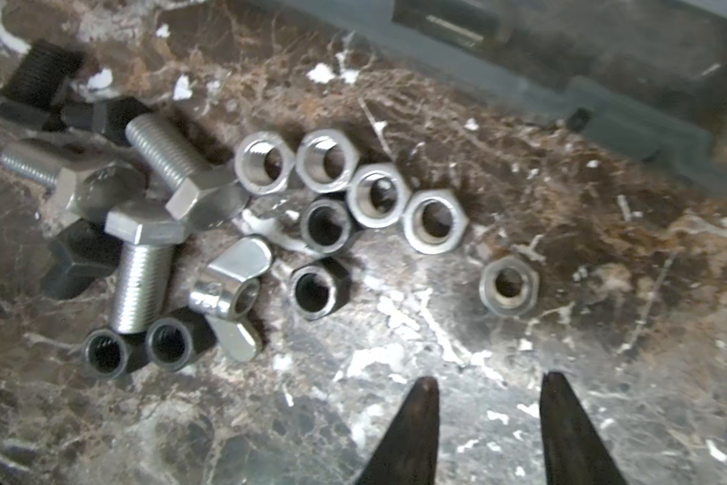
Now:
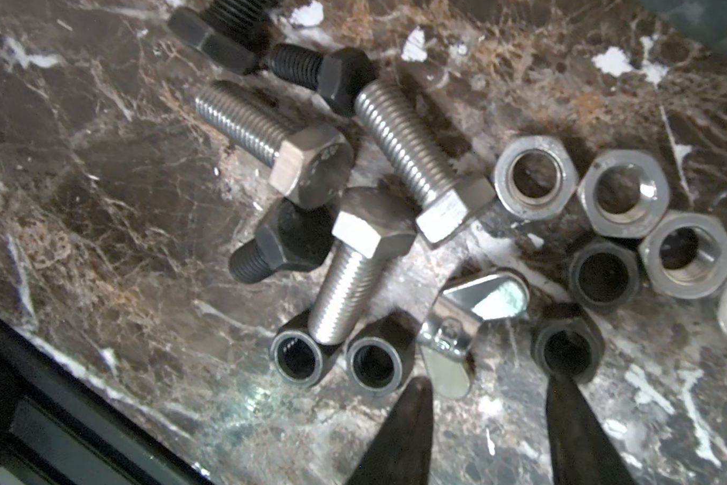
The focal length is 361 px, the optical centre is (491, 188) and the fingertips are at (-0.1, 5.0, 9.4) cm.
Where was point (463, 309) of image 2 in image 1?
[224, 274]
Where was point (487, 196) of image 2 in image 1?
[226, 181]
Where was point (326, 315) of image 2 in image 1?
[123, 307]
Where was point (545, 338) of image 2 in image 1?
[295, 285]
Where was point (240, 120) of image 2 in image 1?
[36, 163]
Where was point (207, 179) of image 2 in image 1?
[30, 224]
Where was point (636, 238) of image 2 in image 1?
[340, 191]
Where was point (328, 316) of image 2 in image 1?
[125, 307]
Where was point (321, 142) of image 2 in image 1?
[98, 165]
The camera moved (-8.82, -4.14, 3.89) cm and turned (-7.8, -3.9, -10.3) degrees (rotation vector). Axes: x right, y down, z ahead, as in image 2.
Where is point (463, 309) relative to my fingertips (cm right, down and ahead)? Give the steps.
Same point in image 1: (224, 274)
Lens distortion: small
With the camera's turn undone = (224, 274) rotated by (7.8, 3.9, 10.3) degrees = (257, 177)
Shift in x = 257 - 463 = -206 px
Pixels from centre = 257 - 491 = -234 px
Depth = (focal length * move right - pixels from centre * move ahead) / shift = (361 * (-8.82) - (-234) * 3.89) / (-206) = (-3184.02 - (-910.26)) / (-206) = -2273.76 / (-206) = 11.0 cm
Right of the camera ≈ -0.9 cm
Down from the camera ≈ 3.5 cm
From the fingertips = (right, down, depth) - fingertips = (-0.9, 3.5, 11.0) - (-0.1, 5.0, 9.4) = (-0.8, -1.5, 1.6) cm
Would the fingertips close on that exact spot? no
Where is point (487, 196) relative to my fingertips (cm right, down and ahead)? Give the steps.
Same point in image 1: (226, 181)
Lens distortion: small
With the camera's turn undone = (226, 181) rotated by (7.8, 3.9, 10.3) degrees = (267, 89)
Shift in x = 267 - 487 = -220 px
Pixels from centre = 267 - 491 = -224 px
Depth = (focal length * move right - pixels from centre * move ahead) / shift = (361 * (-8.82) - (-224) * 3.89) / (-220) = (-3184.02 - (-871.36)) / (-220) = -2312.66 / (-220) = 10.5 cm
Right of the camera = (x - centre x) * depth / focal length = (487 - 491) * 10.5 / 361 = -0.1 cm
Down from the camera = (y - centre y) * depth / focal length = (196 - 188) * 10.5 / 361 = 0.2 cm
From the fingertips = (right, down, depth) - fingertips = (-0.1, 0.2, 10.5) - (-0.1, 5.0, 9.4) = (0.0, -4.8, 1.1) cm
Would the fingertips close on that exact spot? no
